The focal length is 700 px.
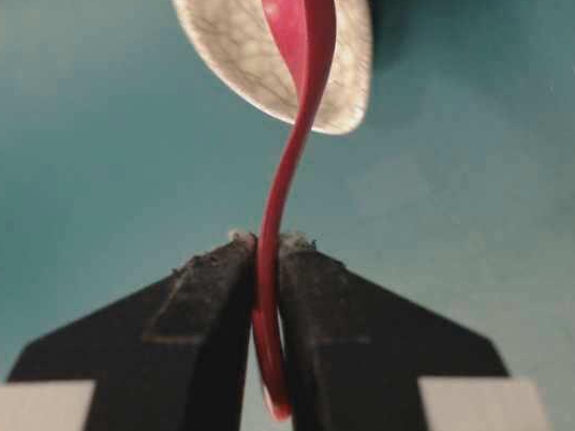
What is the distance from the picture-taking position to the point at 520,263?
0.250 metres

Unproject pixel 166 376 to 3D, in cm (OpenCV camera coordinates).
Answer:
(-1.5, 2.0, 8.4)

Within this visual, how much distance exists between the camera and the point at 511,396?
7.7cm

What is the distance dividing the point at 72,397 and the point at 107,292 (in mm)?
257

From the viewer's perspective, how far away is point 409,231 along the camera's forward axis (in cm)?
26.3

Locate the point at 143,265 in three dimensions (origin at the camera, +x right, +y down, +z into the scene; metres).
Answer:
(-0.065, 0.022, 0.313)

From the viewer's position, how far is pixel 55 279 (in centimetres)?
33.6

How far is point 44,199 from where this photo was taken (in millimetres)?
325

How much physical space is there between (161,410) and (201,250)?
22.2cm

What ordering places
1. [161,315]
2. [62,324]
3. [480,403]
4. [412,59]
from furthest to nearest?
[62,324] → [412,59] → [161,315] → [480,403]

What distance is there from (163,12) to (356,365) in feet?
0.730

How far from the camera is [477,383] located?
0.078m

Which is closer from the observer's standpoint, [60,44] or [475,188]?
[475,188]

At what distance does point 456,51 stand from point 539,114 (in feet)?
0.114

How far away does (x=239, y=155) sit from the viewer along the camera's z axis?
0.280 m

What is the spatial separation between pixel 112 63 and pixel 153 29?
0.025m

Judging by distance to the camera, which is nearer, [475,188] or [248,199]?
[475,188]

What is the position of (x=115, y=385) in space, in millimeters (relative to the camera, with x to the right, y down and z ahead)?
(-19, 19, 78)

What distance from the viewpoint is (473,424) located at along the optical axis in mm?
76

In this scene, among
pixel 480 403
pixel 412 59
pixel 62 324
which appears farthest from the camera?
pixel 62 324

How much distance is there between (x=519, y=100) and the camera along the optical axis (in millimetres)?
236

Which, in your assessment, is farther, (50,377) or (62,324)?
(62,324)

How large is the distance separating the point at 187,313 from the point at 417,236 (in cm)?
17.3
